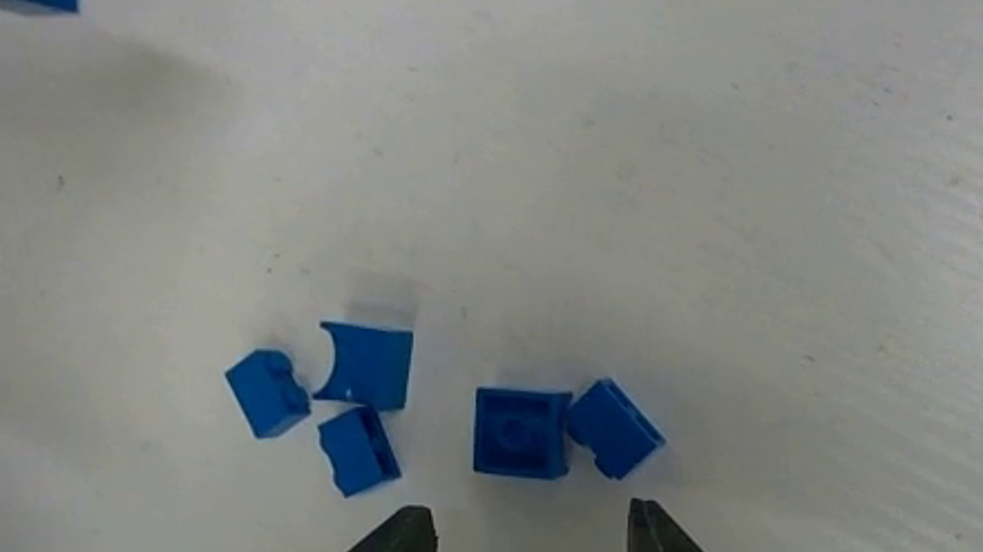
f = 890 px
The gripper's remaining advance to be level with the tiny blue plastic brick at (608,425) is 1.7 centimetres.
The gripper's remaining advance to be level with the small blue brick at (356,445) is 2.5 centimetres.
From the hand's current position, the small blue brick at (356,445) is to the left.
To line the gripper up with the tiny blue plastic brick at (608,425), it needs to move 1.4 centimetres to the right.
